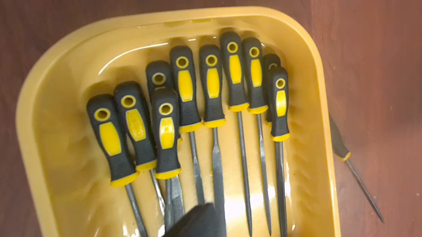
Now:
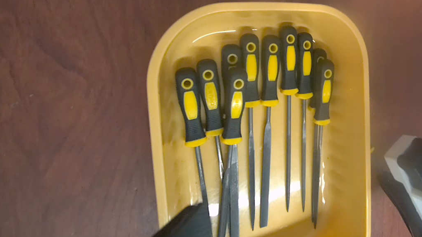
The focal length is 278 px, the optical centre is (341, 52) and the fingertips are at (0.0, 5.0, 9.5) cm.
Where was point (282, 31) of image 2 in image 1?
[222, 39]
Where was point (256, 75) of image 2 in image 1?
[193, 94]
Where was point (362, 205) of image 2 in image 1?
[330, 223]
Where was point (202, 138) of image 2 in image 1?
[132, 174]
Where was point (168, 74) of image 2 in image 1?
[76, 105]
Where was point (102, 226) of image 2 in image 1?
out of view
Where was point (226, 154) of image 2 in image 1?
[164, 188]
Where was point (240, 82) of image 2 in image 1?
[168, 107]
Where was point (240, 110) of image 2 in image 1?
[172, 138]
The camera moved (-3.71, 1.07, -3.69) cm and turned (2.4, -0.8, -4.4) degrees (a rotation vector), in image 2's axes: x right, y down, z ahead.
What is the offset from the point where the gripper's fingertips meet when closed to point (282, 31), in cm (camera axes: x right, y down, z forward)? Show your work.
In image 1: (222, 39)
Lens distortion: small
Without the rotation = (222, 39) rotated by (-2.4, 0.8, 4.4) degrees = (228, 42)
Disparity in x = 228 - 282 = -54 px
Pixels from centre = 228 - 341 = -113 px
Depth = (focal length * move right - pixels from centre * move ahead) / disparity = (278 * (-3.71) - (-113) * (-3.69)) / (-54) = (-1031.38 - 416.97) / (-54) = -1448.35 / (-54) = 26.8 cm
Right of the camera = (x - centre x) * depth / focal length = (282 - 341) * 26.8 / 278 = -5.7 cm
Down from the camera = (y - centre y) * depth / focal length = (31 - 52) * 26.8 / 278 = -2.0 cm
From the fingertips = (right, down, depth) - fingertips = (-5.7, -2.0, 26.8) - (0.0, 5.0, 9.5) = (-5.7, -7.0, 17.3) cm
Would closing now pinch that exact spot? no
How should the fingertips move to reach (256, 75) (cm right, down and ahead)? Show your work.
In image 1: (193, 94)
Lens distortion: small
Without the rotation = (193, 94) rotated by (-2.4, 0.8, 4.4) degrees = (194, 94)
Disparity in x = 194 - 256 = -62 px
Pixels from centre = 194 - 341 = -147 px
Depth = (focal length * move right - pixels from centre * move ahead) / disparity = (278 * (-3.71) - (-147) * (-3.69)) / (-62) = (-1031.38 - 542.43) / (-62) = -1573.81 / (-62) = 25.4 cm
Right of the camera = (x - centre x) * depth / focal length = (256 - 341) * 25.4 / 278 = -7.8 cm
Down from the camera = (y - centre y) * depth / focal length = (75 - 52) * 25.4 / 278 = 2.1 cm
From the fingertips = (right, down, depth) - fingertips = (-7.8, 2.1, 25.4) - (0.0, 5.0, 9.5) = (-7.8, -2.9, 15.9) cm
Would closing now pinch that exact spot? no
